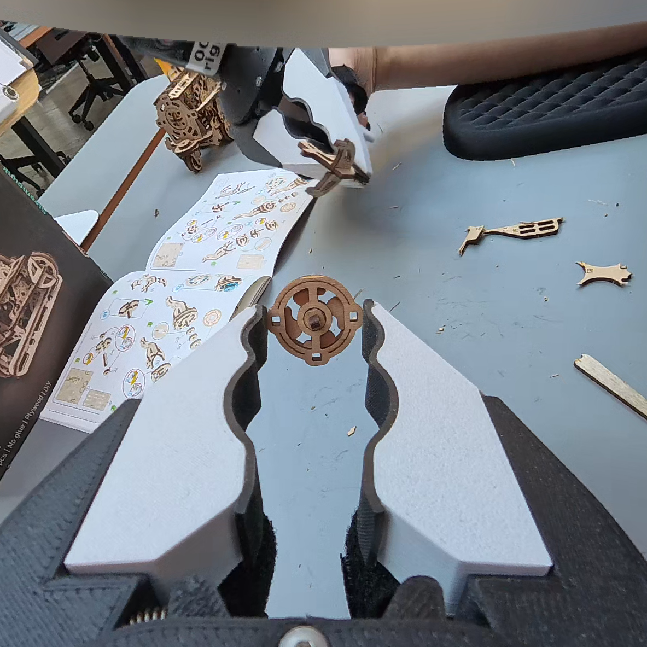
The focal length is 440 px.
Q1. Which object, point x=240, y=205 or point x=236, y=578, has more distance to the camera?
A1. point x=240, y=205

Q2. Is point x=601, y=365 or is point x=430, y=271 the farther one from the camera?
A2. point x=430, y=271

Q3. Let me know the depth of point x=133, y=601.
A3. 57 millimeters

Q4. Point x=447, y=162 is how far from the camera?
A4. 374 millimeters

